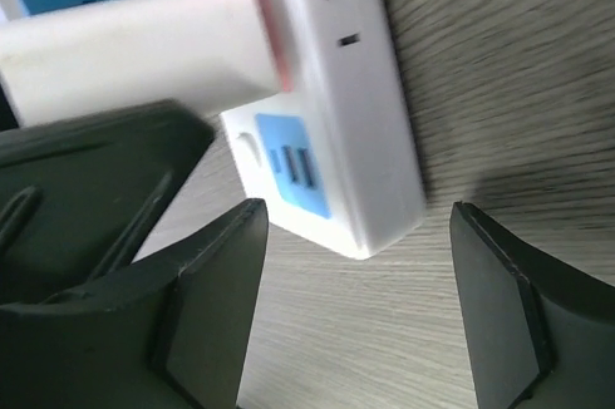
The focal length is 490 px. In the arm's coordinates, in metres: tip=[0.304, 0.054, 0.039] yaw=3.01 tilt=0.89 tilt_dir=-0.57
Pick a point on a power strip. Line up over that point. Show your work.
Power strip: pixel (323, 148)
Going straight down, the gripper lands at: (356, 210)
Offset right in the picture ≈ -0.010 m
Offset up in the picture ≈ 0.020 m
Picture right, in the arm's axes = (cos(yaw), sin(yaw)) = (cos(3.01), sin(3.01)) = (-0.991, 0.131)
Picture up, in the arm's axes = (-sin(yaw), cos(yaw)) = (-0.131, -0.991)
Move = offset right × picture right + offset up × picture up = -0.010 × (-0.991, 0.131) + 0.020 × (-0.131, -0.991) = (0.007, -0.021) m
Target = tip + move = (0.304, 0.054) + (0.007, -0.021) = (0.311, 0.033) m
Length of the move = √(0.007² + (-0.021)²) = 0.022 m
Lined up already (within 0.02 m)? 0.022 ≥ 0.02, so no
